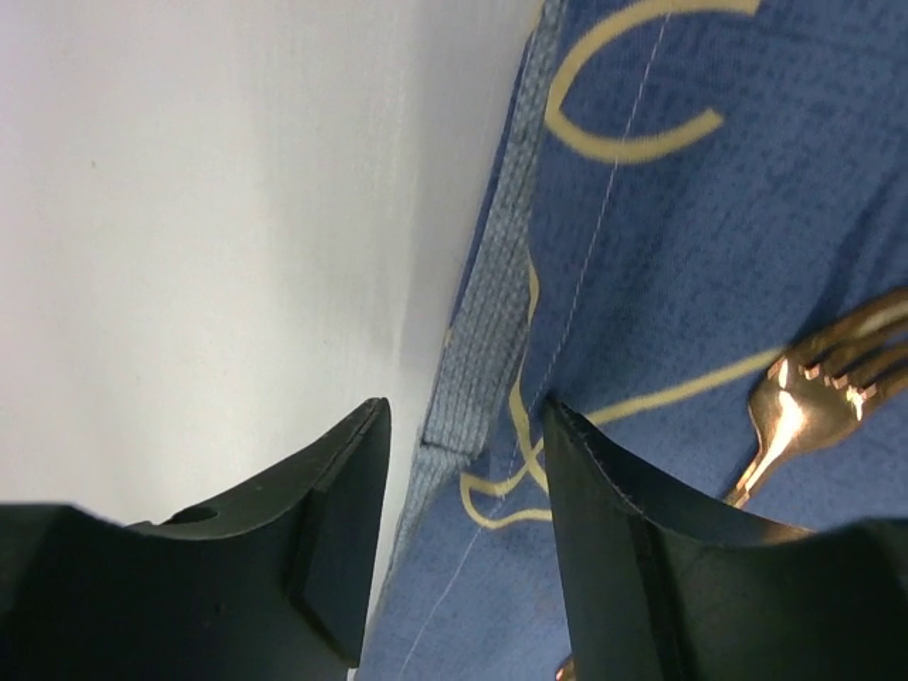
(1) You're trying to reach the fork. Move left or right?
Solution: right
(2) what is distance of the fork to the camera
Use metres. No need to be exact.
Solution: about 0.12 meters
